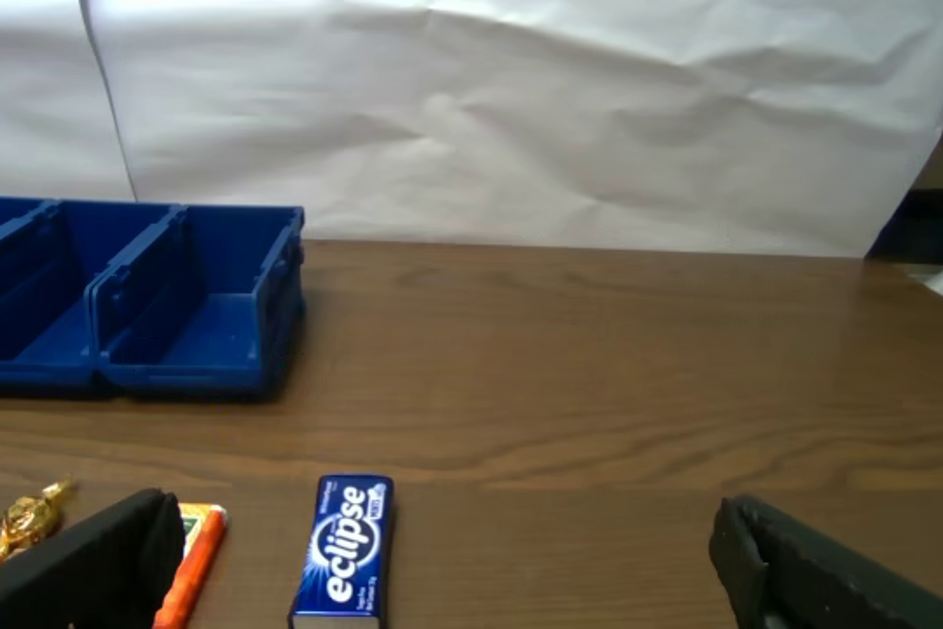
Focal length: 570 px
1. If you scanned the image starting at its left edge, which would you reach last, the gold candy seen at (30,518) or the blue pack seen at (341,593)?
the blue pack
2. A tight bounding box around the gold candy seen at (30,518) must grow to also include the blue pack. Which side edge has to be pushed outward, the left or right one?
right
